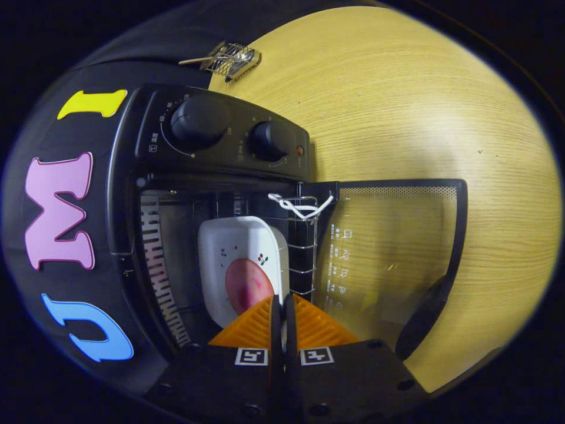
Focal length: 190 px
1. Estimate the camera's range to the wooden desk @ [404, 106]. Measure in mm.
142 millimetres
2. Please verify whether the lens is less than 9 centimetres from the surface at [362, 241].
no
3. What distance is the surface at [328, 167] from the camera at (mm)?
211 millimetres
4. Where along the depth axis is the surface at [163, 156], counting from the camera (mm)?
89 millimetres
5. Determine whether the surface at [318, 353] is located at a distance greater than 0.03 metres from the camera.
yes
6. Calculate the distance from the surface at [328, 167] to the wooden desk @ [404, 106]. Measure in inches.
4.9 inches
